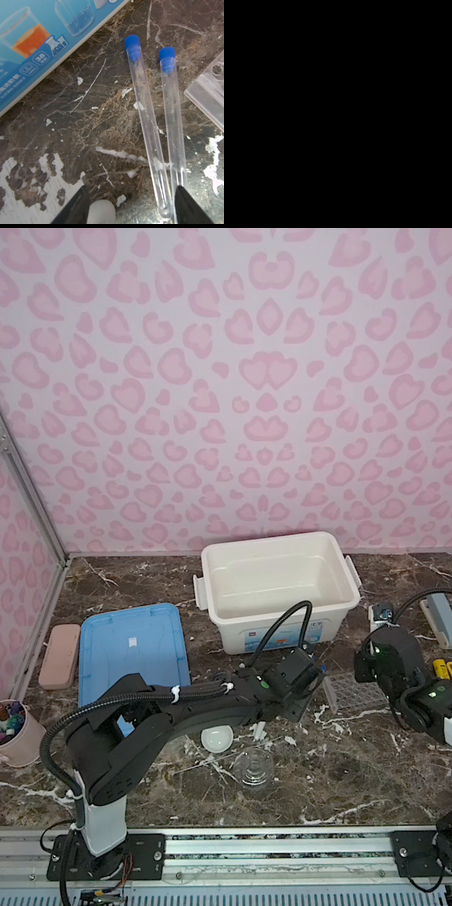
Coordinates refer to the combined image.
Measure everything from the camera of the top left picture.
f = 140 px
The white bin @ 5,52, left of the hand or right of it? Left.
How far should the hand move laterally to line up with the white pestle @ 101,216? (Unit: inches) Left: 0.9 inches.
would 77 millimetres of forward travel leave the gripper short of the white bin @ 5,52 No.
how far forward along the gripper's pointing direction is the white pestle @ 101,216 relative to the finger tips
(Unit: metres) 0.006 metres.
